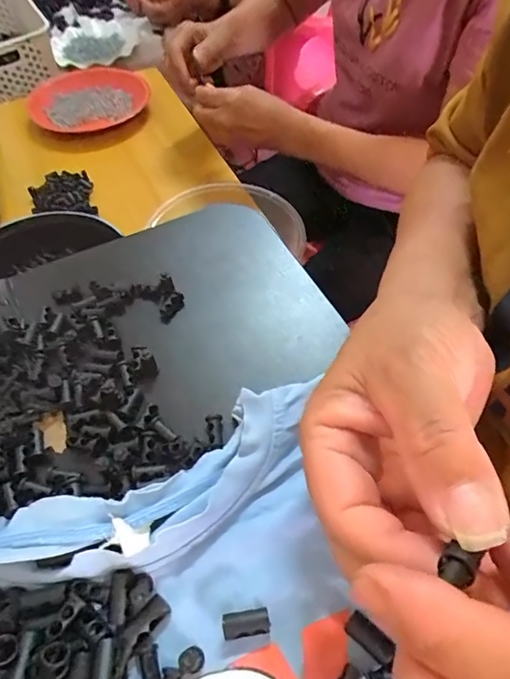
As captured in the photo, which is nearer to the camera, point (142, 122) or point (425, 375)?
point (425, 375)

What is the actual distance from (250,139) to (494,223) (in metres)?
0.442

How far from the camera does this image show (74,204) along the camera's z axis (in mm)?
630

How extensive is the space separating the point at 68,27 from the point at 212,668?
53.77 inches

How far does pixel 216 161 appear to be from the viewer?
0.723 m

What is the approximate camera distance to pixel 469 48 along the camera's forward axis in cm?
51.9

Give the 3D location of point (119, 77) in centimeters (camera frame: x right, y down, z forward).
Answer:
(-24.8, -47.8, 83.4)

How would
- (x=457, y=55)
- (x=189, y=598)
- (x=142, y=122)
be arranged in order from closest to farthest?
(x=189, y=598) < (x=457, y=55) < (x=142, y=122)

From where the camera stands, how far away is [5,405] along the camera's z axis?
0.232 meters

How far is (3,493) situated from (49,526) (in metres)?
0.038

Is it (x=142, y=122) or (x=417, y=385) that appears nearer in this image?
(x=417, y=385)

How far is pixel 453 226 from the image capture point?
0.255 meters

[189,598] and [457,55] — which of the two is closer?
[189,598]

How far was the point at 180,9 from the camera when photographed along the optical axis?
4.172 feet

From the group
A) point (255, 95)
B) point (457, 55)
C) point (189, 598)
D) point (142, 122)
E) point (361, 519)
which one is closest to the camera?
point (361, 519)

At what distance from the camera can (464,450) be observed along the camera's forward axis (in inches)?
5.11

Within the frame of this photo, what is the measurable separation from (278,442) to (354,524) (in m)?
0.075

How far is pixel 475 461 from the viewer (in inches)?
5.05

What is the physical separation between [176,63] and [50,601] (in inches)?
24.82

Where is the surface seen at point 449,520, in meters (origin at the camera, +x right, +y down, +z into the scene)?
(0.052, 0.049, 0.123)

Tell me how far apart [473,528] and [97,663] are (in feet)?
0.462

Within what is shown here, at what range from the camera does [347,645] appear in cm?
17.4

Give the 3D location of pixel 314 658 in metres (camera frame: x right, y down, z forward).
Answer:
(0.022, 0.120, 0.171)
